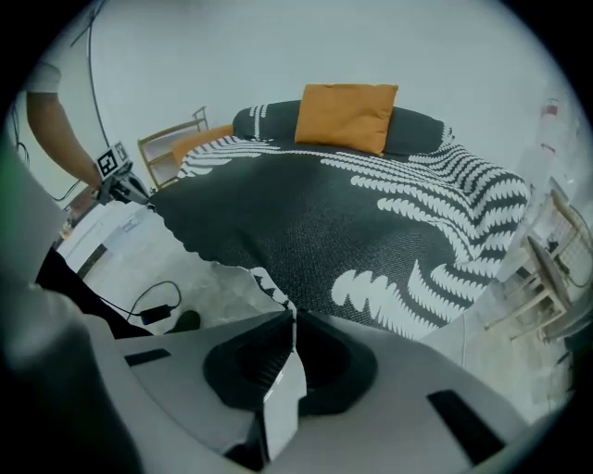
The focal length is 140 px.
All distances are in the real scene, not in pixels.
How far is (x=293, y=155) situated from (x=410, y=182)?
1.363ft

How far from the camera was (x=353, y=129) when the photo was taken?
20.97 inches

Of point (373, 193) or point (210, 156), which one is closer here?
point (373, 193)

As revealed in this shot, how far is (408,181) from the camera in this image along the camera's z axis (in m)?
0.31

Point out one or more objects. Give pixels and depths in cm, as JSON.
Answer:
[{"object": "rectangular orange fabric cushion", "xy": [347, 116], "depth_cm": 51.5}]

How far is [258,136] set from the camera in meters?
0.93

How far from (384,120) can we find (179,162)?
1.21m

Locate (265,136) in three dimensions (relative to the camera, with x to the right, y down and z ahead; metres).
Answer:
(-0.261, -0.781, 0.907)

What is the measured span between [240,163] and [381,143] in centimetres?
63.0

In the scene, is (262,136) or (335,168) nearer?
(335,168)

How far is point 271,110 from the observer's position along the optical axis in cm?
79.2

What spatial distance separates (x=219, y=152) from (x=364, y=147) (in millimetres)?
796

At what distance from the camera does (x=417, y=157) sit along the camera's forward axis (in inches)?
21.08

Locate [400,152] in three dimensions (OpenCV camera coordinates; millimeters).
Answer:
(540, -464, 578)

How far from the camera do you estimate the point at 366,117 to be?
1.562ft

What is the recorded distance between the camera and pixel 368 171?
37.3 centimetres

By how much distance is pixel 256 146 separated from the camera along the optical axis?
2.284ft

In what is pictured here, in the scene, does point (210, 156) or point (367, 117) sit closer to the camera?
point (367, 117)
